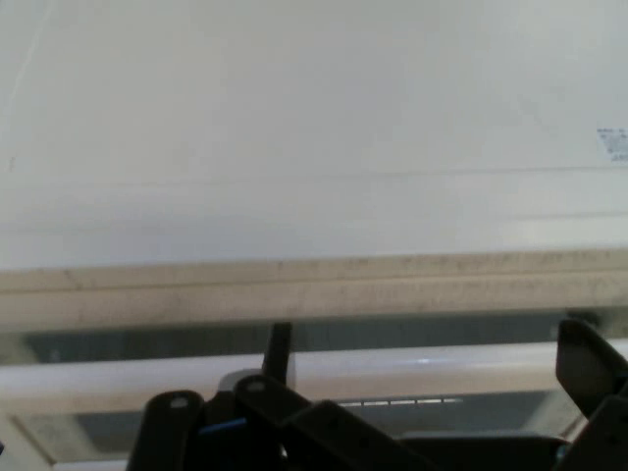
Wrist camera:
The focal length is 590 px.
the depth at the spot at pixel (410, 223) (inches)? 11.9 inches
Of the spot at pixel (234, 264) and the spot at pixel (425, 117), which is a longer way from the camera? the spot at pixel (425, 117)
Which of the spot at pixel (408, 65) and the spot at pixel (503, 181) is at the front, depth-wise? the spot at pixel (503, 181)
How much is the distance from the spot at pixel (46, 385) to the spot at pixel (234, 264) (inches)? 3.9 inches
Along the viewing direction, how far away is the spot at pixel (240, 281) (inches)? 11.5 inches
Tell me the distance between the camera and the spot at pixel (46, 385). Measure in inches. 10.5 inches
